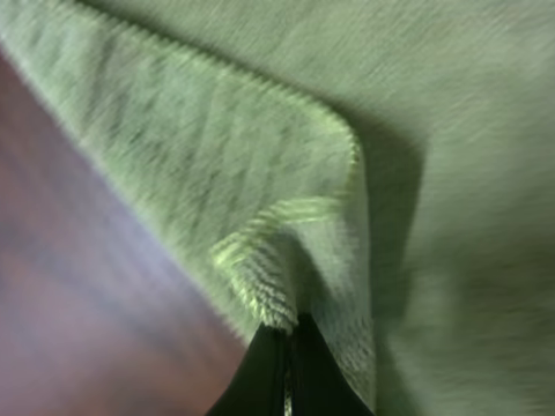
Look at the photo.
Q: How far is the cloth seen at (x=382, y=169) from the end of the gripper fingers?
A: 5.3 cm
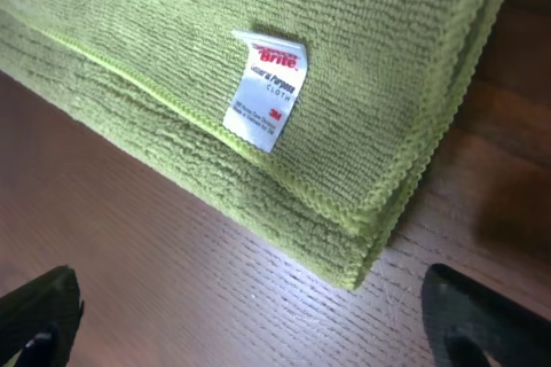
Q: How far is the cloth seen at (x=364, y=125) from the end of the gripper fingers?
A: 5.6 cm
